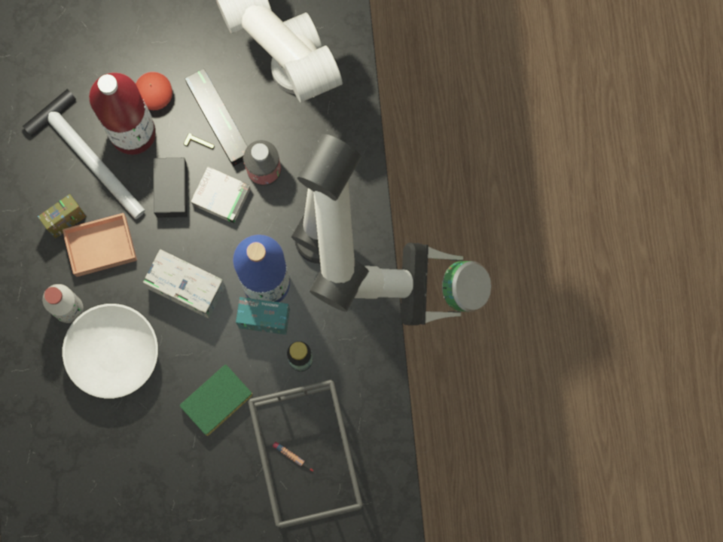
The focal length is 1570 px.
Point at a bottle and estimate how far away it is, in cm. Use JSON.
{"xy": [262, 269], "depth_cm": 264.7}
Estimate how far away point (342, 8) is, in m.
3.012
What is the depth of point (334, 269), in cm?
242.5
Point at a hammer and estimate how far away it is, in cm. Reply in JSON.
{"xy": [81, 149], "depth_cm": 293.5}
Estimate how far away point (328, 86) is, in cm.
273.0
